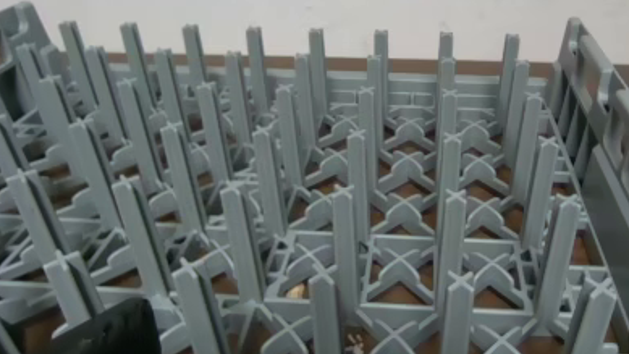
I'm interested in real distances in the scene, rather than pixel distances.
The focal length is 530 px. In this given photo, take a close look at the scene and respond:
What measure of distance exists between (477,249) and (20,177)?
253 millimetres

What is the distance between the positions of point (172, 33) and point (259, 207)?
1.214 ft

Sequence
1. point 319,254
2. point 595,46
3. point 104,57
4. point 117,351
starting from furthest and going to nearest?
point 104,57
point 595,46
point 319,254
point 117,351

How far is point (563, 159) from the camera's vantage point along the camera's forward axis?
383 mm

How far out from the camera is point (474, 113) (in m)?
0.452

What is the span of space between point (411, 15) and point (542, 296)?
0.394m

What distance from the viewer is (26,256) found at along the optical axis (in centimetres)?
34.2

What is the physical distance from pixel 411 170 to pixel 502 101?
112 millimetres

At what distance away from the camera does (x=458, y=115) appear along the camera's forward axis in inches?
17.89

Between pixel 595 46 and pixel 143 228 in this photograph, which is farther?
pixel 595 46

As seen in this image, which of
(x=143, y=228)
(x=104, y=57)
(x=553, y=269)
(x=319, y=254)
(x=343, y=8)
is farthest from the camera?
(x=343, y=8)

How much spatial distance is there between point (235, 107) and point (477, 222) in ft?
0.713

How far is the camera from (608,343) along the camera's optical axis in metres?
0.242

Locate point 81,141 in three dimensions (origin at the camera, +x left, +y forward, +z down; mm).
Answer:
(135, 333, -22)

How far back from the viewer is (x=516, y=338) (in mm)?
260

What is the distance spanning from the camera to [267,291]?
0.304 metres

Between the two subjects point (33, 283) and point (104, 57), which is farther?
point (104, 57)

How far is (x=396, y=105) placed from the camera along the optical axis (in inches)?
18.40

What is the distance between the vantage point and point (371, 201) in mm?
366

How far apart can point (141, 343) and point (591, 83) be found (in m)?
0.344

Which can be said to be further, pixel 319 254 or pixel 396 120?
pixel 396 120

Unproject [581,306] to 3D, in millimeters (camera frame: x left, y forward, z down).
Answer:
(-102, 191, 50)

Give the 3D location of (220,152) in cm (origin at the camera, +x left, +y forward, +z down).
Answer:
(6.4, 38.4, -1.8)
